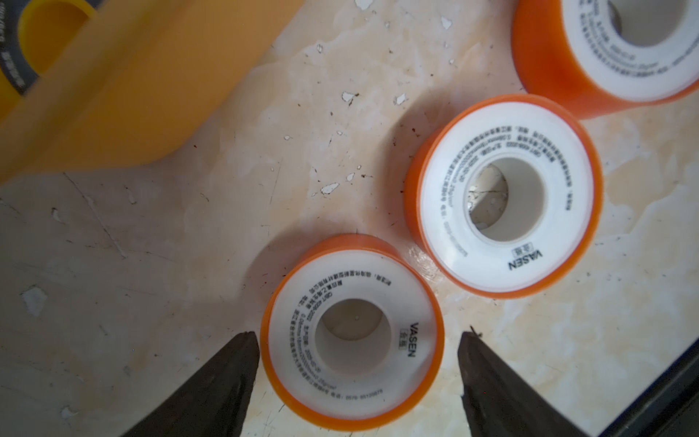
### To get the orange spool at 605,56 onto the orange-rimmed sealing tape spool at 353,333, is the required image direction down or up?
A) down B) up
A

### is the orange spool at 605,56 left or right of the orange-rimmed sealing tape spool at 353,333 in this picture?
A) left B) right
B

